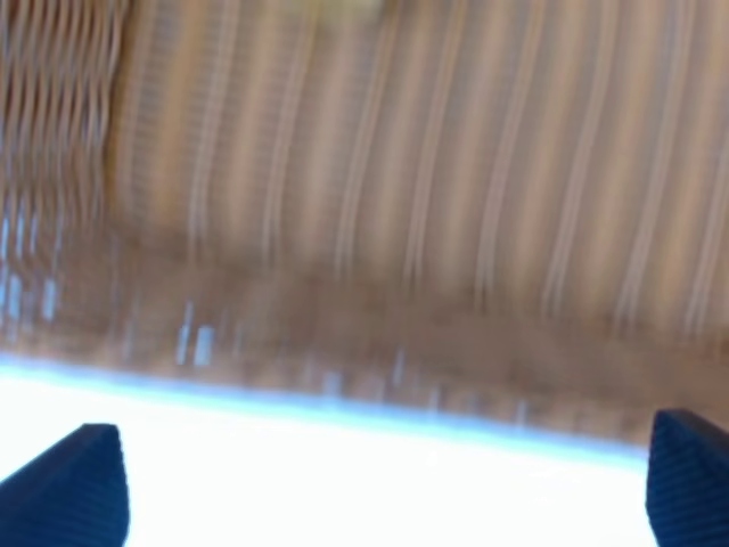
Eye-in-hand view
Which way and how far, horizontally and vertically, to line the fingers up with the light orange-tan basket at x=436, y=205, in inches? Leave out the unit. Count right and down as positive.
Answer:
0.9, -0.2
